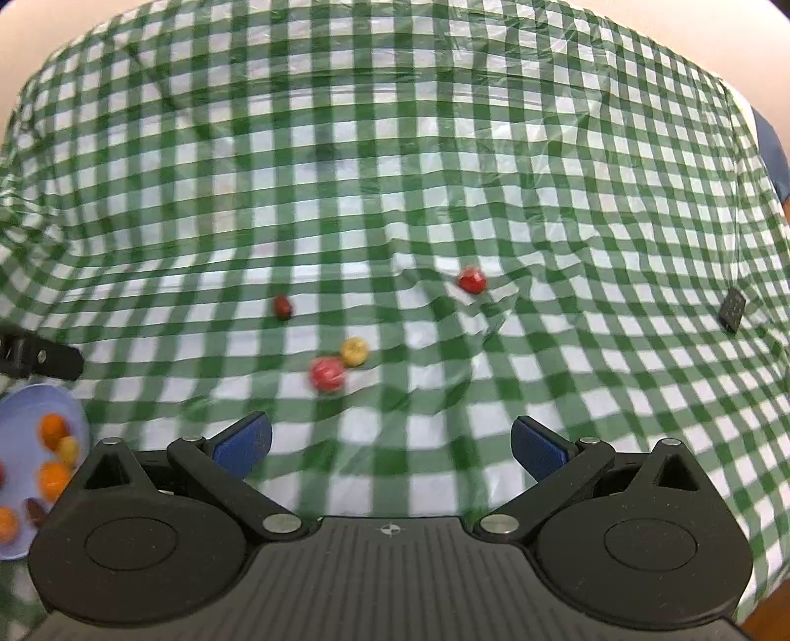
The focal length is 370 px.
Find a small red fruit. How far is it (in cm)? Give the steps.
Position in the image: (327, 373)
Opposite edges: (309, 374), (345, 374)
Size in the image = 345 - 309 = 36 px
Physical size ~ 3.1 cm
Distance = focal length * physical size / size in the image = 370 * 3.1 / 36 = 31.9 cm
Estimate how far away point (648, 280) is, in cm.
45.8
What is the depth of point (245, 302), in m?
0.41
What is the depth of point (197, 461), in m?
0.08
